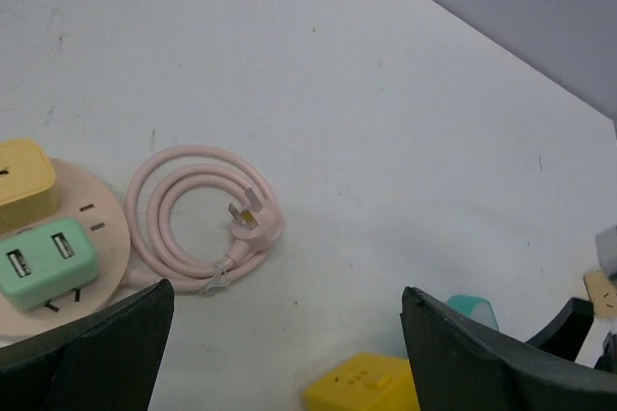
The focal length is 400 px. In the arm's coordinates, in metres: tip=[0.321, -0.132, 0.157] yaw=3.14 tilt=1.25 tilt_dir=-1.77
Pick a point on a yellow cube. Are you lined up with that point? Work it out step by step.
Yellow cube: pixel (362, 406)
Spot straight below the gripper: (186, 330)
Gap right in the picture: about 0.084 m
Gap up in the picture: about -0.045 m
Picture right, in the arm's axes = (cos(yaw), sin(yaw)) = (cos(3.14), sin(3.14)) = (-1.000, 0.002)
Picture up, in the arm's axes = (-sin(yaw), cos(yaw)) = (-0.002, -1.000)
Move = gap right * picture right + gap up * picture up = 0.084 * (-1.000, 0.002) + (-0.045) * (-0.002, -1.000) = (-0.084, 0.045) m
Target = tip + move = (0.321, -0.132) + (-0.084, 0.045) = (0.237, -0.087) m
Length of the move = sqrt((-0.084)^2 + 0.045^2) = 0.095 m
Lined up (within 0.02 m)? 0.095 >= 0.02, so no
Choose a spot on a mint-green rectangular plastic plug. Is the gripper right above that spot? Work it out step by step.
Mint-green rectangular plastic plug: pixel (37, 265)
Spot straight below the gripper: (186, 330)
Gap right in the picture: about -0.086 m
Gap up in the picture: about 0.015 m
Picture right, in the arm's axes = (cos(yaw), sin(yaw)) = (cos(3.14), sin(3.14)) = (-1.000, 0.002)
Picture up, in the arm's axes = (-sin(yaw), cos(yaw)) = (-0.002, -1.000)
Move = gap right * picture right + gap up * picture up = -0.086 * (-1.000, 0.002) + 0.015 * (-0.002, -1.000) = (0.086, -0.015) m
Target = tip + move = (0.321, -0.132) + (0.086, -0.015) = (0.407, -0.147) m
Length of the move = sqrt(0.086^2 + (-0.015)^2) = 0.087 m
Lined up (within 0.02 m)? 0.087 >= 0.02, so no
